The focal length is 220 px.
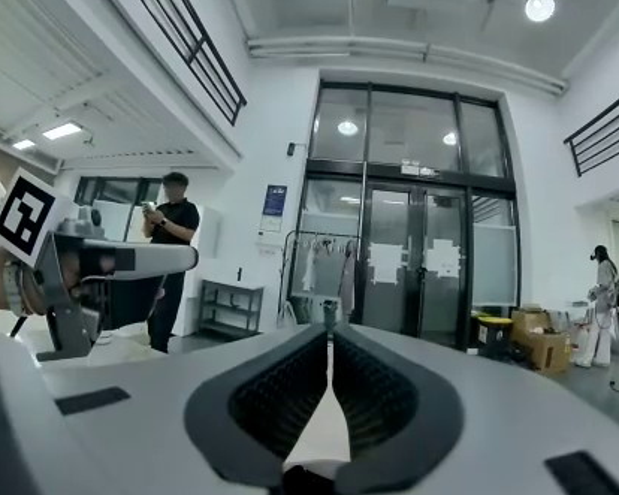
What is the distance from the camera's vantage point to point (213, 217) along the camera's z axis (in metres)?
2.866

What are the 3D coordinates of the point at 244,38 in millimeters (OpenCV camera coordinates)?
(-1158, -3348, 2729)

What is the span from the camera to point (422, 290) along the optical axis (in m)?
2.704

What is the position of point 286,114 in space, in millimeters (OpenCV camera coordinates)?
(-383, -1993, 3058)

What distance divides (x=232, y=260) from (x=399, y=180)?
99.50 inches

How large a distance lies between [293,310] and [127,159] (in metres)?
4.017

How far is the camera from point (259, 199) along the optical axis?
2954 millimetres

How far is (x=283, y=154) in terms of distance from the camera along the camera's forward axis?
297.7cm

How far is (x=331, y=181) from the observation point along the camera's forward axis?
3.099m

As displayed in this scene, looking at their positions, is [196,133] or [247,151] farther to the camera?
[247,151]

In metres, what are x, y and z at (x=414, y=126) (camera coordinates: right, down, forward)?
(1.650, -1.889, 3.003)

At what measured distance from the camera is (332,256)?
2699 mm

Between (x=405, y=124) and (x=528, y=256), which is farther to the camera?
(x=405, y=124)

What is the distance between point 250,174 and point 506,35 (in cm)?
505.7

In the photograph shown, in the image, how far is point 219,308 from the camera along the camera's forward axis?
9.099 feet

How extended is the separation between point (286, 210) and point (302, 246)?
0.508m

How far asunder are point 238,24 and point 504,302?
571.9 cm

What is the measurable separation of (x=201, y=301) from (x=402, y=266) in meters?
2.604

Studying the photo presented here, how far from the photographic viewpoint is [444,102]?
2.959m

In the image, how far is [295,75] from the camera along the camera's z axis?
312.4 centimetres
